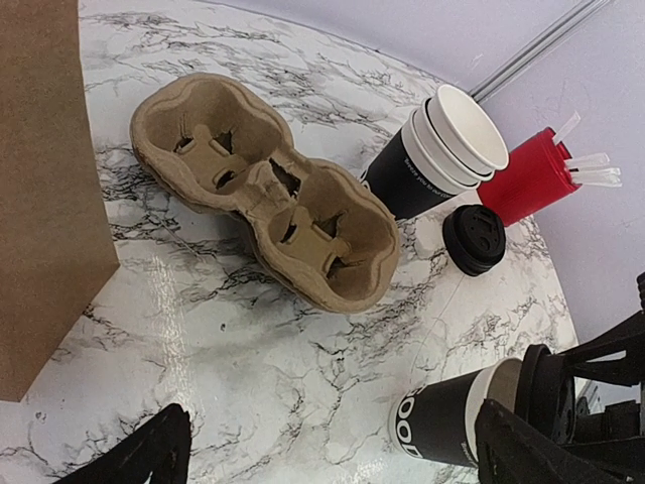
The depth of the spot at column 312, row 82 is 401 mm.
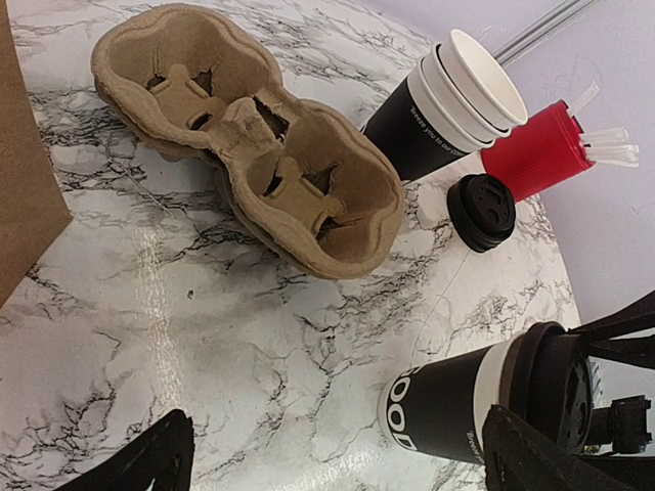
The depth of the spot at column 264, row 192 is 217 mm.
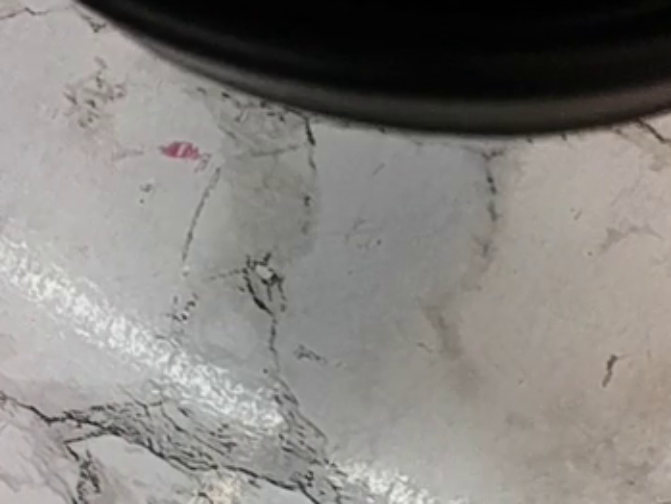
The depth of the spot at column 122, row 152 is 150 mm.
